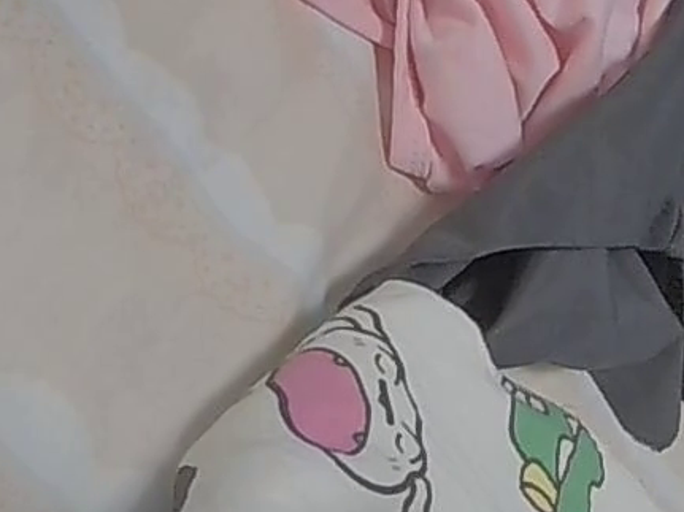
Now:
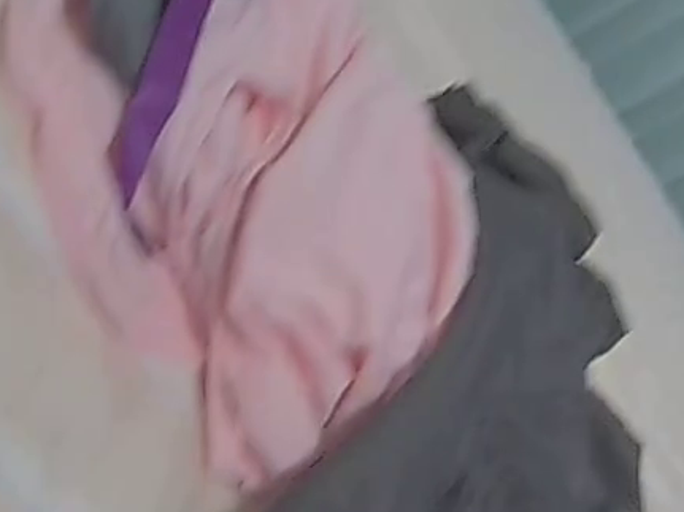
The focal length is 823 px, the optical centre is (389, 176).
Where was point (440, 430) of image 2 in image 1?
[660, 131]
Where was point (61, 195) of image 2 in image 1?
out of view
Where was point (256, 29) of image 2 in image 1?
out of view
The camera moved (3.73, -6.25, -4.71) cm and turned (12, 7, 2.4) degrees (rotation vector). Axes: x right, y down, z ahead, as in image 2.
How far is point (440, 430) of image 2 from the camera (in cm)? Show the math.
Match in image 1: (660, 131)
Lens distortion: too large to triangulate
Estimated depth ≈ 32.0 cm
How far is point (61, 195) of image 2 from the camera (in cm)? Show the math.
Match in image 1: out of view, so can't triangulate
Estimated depth ≈ 29.4 cm
